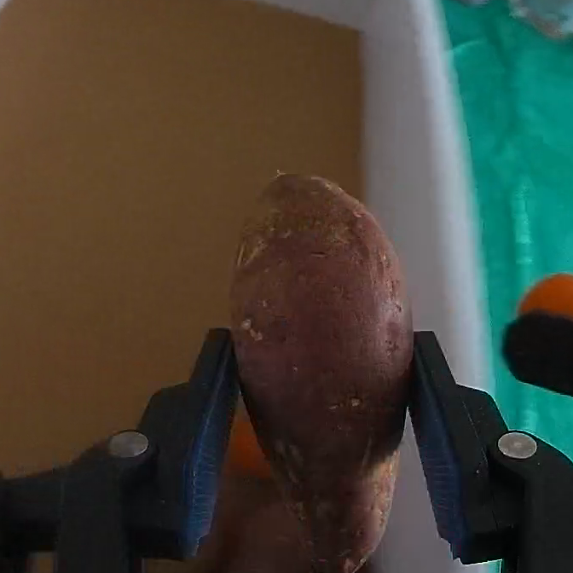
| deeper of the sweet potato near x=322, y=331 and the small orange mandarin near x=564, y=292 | the small orange mandarin |
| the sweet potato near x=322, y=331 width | 3 centimetres |
